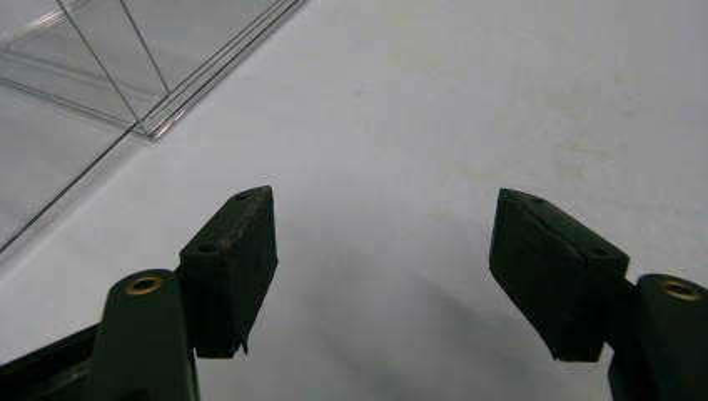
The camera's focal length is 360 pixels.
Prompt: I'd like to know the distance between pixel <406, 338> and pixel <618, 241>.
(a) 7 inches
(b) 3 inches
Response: (b)

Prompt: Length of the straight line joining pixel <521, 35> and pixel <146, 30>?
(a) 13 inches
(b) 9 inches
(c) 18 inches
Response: (b)

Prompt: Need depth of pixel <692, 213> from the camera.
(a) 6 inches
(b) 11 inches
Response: (a)

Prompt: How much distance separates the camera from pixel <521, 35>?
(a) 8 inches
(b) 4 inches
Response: (a)

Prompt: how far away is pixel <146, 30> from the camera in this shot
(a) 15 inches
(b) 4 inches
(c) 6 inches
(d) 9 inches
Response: (d)

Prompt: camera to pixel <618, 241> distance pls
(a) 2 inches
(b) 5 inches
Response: (b)

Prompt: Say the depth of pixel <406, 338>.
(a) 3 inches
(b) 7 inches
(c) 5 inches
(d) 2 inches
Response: (c)

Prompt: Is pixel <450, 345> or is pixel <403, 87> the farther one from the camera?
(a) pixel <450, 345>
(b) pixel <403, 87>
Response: (b)

